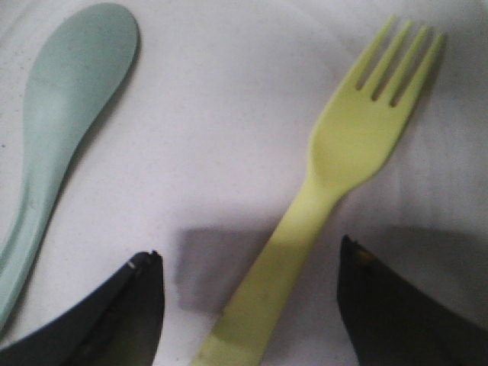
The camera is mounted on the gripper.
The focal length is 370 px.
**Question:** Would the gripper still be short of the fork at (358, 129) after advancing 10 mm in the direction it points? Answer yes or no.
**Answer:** yes

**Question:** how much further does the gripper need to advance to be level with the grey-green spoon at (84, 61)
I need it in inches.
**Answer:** 1.8 in

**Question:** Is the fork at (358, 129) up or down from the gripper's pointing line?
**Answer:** up

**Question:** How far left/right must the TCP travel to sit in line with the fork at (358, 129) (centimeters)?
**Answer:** right by 3.5 cm

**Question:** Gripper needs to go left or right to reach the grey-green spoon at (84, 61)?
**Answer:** left

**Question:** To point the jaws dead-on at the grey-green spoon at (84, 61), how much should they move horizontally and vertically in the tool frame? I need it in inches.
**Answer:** left by 2.4 in / up by 2.4 in

